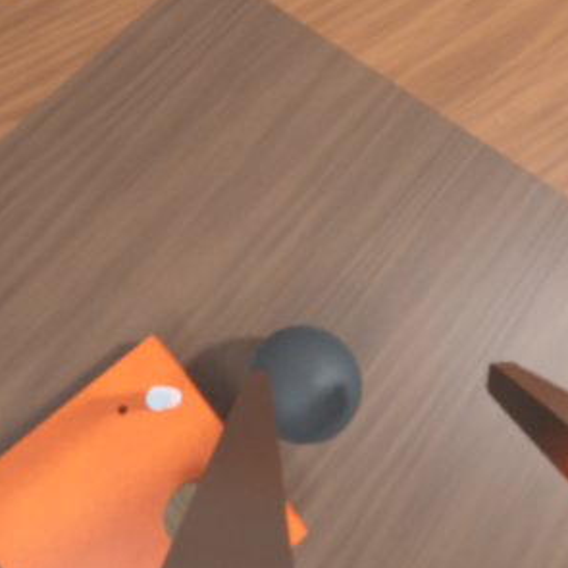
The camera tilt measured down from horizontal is 75°.
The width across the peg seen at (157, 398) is 9 mm.
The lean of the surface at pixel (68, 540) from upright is 90°.
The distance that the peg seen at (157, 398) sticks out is 35 mm.
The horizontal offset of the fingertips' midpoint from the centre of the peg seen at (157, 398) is 76 mm.
